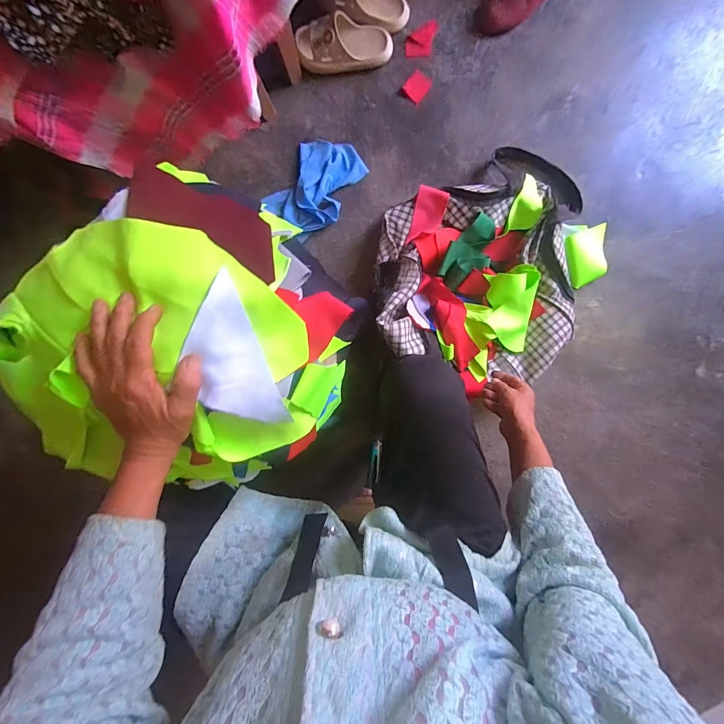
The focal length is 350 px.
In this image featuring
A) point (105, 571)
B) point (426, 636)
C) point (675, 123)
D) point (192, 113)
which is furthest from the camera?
point (675, 123)

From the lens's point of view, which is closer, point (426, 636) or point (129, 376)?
point (426, 636)

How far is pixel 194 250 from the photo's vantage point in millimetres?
339

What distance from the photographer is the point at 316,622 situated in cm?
26.2

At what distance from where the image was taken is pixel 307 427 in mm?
424

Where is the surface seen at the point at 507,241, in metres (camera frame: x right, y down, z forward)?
(0.333, -0.277, 0.799)

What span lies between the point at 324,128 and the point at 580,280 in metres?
0.687

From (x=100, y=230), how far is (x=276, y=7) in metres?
0.480

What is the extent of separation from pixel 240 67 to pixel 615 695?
0.798 metres

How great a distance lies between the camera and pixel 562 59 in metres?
0.811

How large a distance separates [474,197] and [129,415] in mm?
742

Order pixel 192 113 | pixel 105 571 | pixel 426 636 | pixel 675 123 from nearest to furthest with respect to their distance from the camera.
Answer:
pixel 426 636
pixel 105 571
pixel 192 113
pixel 675 123

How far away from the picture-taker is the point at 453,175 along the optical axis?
820 millimetres

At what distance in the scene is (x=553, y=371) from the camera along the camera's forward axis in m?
0.815

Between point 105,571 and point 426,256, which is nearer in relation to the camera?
point 105,571

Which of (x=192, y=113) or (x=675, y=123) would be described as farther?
(x=675, y=123)

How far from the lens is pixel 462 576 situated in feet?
1.163

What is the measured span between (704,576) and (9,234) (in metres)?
1.841

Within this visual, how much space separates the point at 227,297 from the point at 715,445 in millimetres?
1073

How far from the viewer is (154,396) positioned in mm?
319

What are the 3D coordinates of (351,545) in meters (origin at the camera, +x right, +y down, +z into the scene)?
(-0.013, 0.213, 0.404)

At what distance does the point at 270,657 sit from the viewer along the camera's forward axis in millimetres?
251

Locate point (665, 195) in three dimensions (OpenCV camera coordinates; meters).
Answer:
(0.692, -0.381, 0.795)
